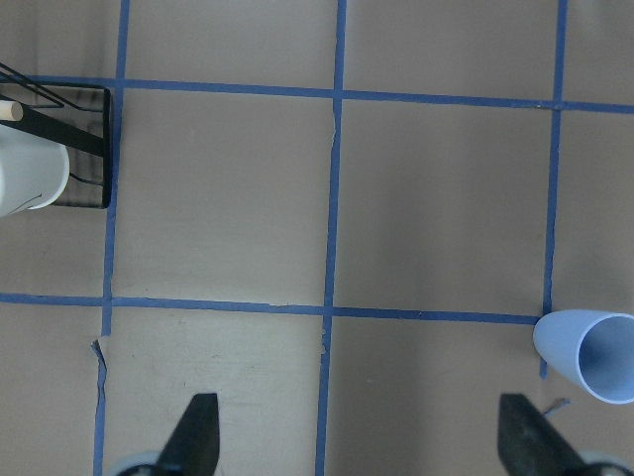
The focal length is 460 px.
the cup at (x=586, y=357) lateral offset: right: 27.2 cm
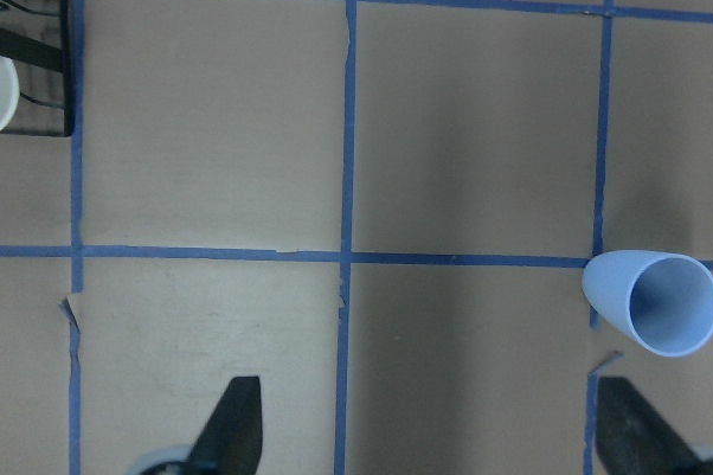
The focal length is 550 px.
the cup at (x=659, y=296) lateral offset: right: 23.7 cm
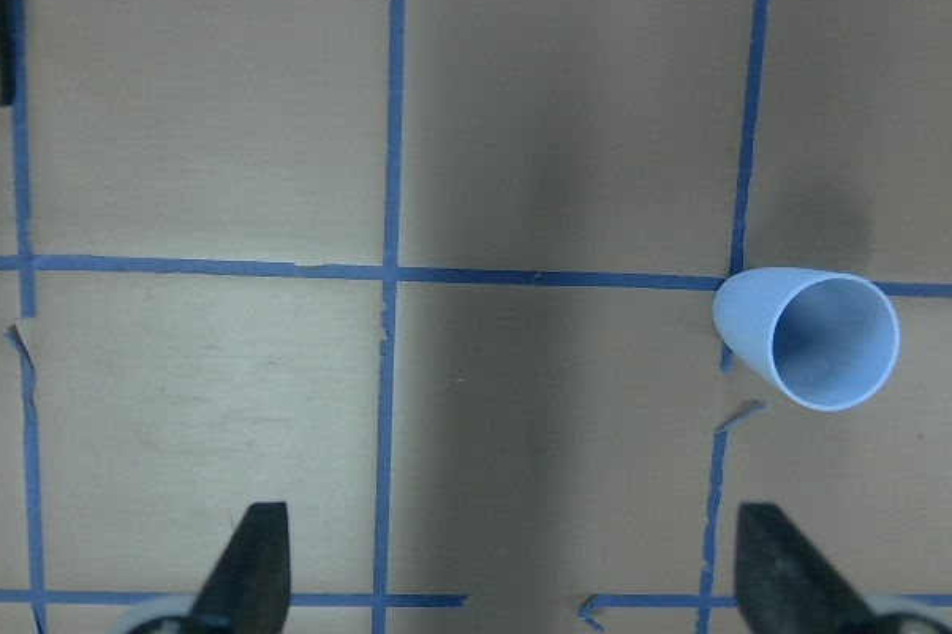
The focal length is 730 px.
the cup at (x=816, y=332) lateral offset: right: 22.9 cm
